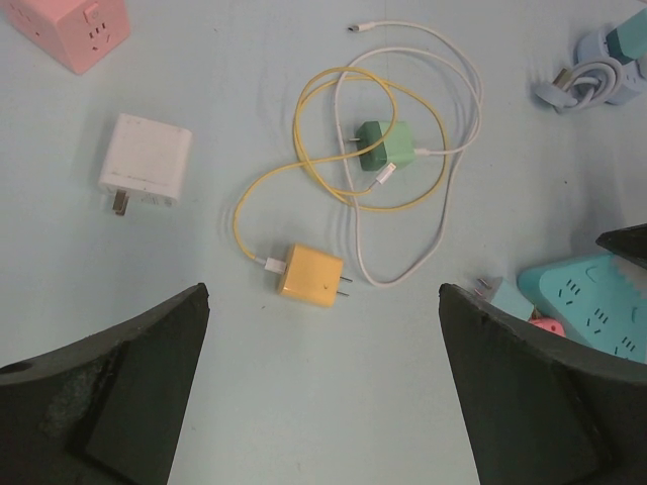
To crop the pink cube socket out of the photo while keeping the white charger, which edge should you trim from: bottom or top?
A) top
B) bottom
A
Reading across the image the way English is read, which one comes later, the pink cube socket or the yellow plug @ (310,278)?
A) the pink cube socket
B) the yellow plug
B
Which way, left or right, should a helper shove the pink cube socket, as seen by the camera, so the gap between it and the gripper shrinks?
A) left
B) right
B
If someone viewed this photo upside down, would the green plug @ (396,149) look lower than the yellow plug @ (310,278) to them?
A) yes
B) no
A
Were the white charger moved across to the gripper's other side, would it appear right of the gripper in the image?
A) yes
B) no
A
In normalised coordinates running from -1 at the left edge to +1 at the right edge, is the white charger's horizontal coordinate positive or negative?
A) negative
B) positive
A
